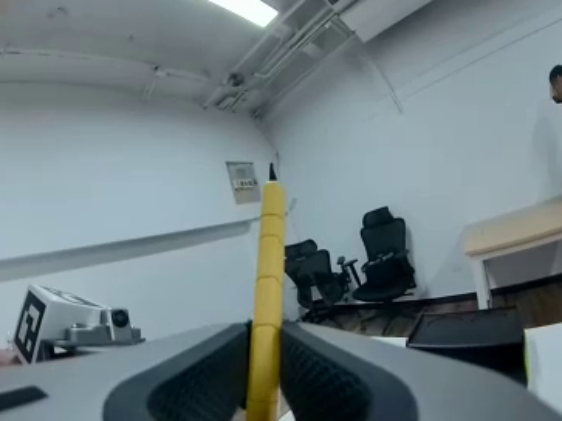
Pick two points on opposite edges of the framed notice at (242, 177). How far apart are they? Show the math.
True size ≈ 48.9 cm
Opposite edges: (239, 163), (248, 201)
Size in the image = sqrt((248 - 239)^2 + (201 - 163)^2) = 39 px
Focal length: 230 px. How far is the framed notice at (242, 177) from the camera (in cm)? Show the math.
Depth = focal length * true size / size in the image = 230 * 48.9 / 39 = 288.4 cm
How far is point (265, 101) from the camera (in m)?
3.168
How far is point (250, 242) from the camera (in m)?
2.697
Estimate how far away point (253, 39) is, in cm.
223.5
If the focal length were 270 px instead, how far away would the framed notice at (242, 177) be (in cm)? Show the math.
Depth = focal length * true size / size in the image = 270 * 48.9 / 39 = 338.5 cm
